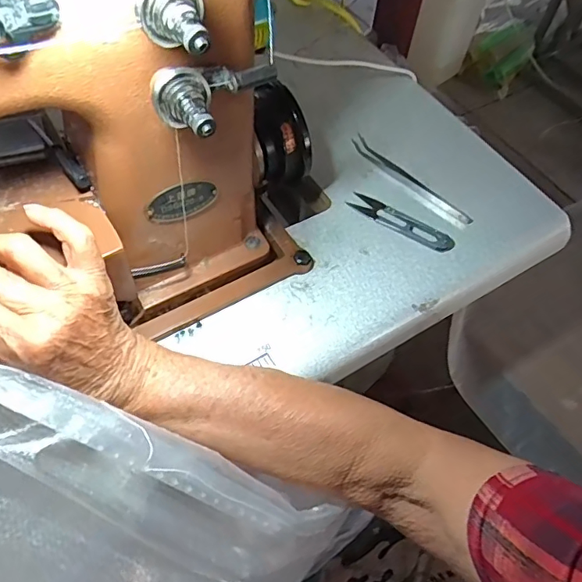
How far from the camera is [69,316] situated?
286 mm

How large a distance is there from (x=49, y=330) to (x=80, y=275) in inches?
1.57

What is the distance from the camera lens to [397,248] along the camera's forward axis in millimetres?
464

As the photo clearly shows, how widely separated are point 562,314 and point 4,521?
646mm

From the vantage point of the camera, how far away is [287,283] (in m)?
0.435

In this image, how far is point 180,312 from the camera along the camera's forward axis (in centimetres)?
52.6

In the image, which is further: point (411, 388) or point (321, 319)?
point (411, 388)

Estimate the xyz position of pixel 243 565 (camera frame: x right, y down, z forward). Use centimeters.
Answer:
(-3.0, 17.4, 31.7)

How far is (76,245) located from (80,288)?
26 mm

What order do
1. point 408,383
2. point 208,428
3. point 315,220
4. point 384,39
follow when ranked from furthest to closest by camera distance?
point 384,39 > point 408,383 > point 315,220 > point 208,428

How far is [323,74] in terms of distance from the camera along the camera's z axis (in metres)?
0.583

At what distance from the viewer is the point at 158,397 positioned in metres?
0.329

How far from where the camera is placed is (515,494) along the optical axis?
0.934 feet

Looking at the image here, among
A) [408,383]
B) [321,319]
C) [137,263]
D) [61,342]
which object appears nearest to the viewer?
[61,342]

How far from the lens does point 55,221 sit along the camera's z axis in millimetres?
297

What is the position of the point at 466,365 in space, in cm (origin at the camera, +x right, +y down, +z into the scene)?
(22.0, 9.4, 62.8)

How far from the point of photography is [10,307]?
0.277 meters

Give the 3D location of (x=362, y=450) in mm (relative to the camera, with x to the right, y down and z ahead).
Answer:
(48, 107, 336)

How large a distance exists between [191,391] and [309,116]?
0.357 m

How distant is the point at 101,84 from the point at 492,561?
33.0cm

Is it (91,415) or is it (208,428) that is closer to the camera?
(91,415)

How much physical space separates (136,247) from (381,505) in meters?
0.252
